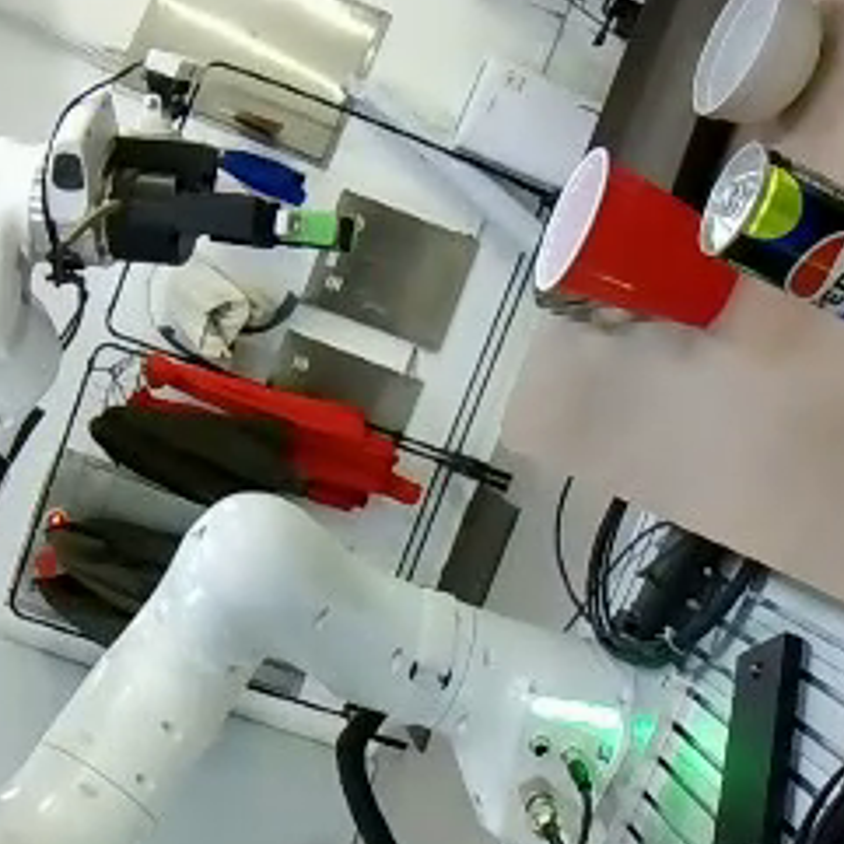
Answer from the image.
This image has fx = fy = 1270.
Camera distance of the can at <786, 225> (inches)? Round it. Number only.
19
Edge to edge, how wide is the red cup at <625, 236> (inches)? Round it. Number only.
3
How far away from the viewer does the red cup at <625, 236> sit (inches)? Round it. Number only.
30
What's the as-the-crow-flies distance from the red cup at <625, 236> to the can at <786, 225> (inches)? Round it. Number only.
11
